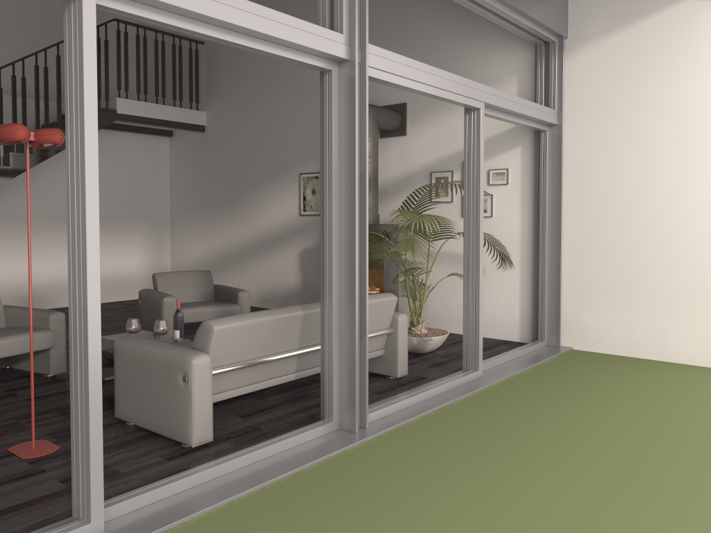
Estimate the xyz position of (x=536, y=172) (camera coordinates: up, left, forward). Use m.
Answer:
(0.71, -1.82, 6.21)

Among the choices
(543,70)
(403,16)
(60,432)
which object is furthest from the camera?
(403,16)

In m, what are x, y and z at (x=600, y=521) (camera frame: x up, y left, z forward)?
(-1.19, -1.05, 2.62)

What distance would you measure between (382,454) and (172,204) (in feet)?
26.0

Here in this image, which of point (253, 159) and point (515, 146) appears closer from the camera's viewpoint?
point (515, 146)

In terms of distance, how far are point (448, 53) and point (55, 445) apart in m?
5.48

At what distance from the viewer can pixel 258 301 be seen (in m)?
9.07

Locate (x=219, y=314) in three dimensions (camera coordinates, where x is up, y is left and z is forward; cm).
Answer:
(-74, 138, 628)

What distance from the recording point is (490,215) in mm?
6633

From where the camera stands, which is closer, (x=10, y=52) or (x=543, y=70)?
(x=543, y=70)

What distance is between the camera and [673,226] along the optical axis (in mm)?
5508

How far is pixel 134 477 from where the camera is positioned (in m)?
3.07

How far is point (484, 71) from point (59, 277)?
21.8 feet

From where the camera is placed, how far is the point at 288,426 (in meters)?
3.83

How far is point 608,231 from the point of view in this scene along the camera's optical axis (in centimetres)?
587

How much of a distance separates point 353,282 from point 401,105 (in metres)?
4.17

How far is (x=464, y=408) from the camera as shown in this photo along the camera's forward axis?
4.20 metres

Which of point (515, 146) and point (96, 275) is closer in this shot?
point (96, 275)

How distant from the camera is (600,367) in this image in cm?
536

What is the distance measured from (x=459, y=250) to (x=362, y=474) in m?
4.11

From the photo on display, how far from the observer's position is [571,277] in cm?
610

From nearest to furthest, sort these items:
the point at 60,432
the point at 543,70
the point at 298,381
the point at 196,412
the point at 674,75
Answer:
1. the point at 196,412
2. the point at 60,432
3. the point at 298,381
4. the point at 674,75
5. the point at 543,70

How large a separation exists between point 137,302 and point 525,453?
763cm
